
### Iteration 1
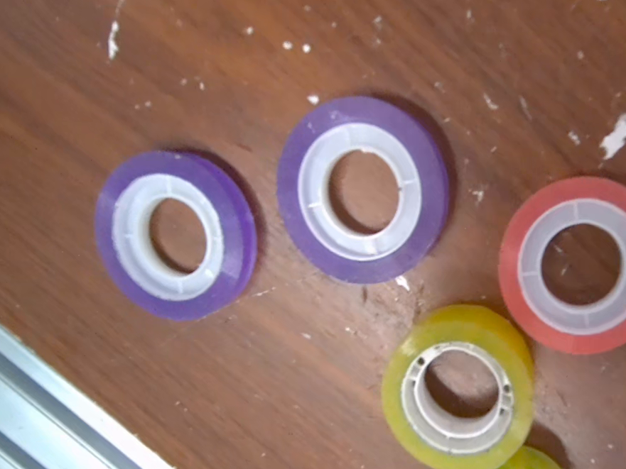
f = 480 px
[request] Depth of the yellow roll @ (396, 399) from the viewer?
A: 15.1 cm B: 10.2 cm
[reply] A: 15.1 cm
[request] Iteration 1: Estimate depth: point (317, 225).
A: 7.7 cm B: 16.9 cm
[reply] B: 16.9 cm

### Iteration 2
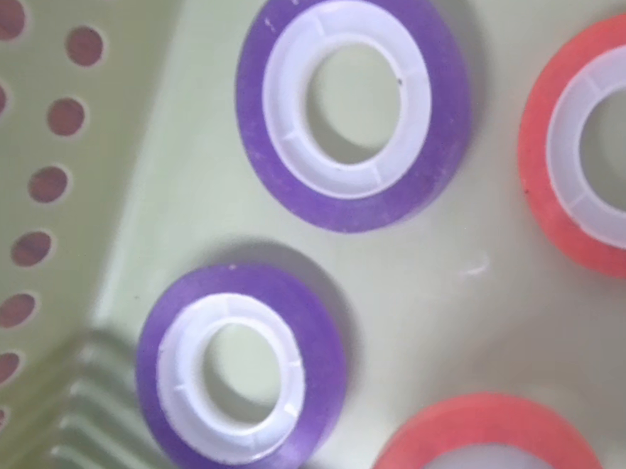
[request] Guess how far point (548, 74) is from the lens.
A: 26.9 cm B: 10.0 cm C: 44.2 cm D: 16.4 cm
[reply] B: 10.0 cm
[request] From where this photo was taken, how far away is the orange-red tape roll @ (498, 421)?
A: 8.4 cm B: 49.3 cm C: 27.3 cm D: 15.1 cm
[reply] A: 8.4 cm
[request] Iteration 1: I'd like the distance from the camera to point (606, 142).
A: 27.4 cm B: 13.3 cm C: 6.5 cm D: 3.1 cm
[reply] B: 13.3 cm
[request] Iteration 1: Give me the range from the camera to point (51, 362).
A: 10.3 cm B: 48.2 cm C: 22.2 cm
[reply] C: 22.2 cm
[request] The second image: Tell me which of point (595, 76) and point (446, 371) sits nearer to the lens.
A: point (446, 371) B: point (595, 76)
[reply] B: point (595, 76)
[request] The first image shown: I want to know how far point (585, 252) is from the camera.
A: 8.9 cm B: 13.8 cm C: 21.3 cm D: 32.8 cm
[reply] B: 13.8 cm
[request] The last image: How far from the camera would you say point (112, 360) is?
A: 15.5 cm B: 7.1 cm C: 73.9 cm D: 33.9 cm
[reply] A: 15.5 cm
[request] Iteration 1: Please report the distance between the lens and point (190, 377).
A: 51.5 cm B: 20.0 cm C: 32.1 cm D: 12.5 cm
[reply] B: 20.0 cm
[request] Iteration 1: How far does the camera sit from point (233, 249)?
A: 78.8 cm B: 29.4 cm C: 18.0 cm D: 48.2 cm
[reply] C: 18.0 cm
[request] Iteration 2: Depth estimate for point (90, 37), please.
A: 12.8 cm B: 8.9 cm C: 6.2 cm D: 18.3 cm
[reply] A: 12.8 cm
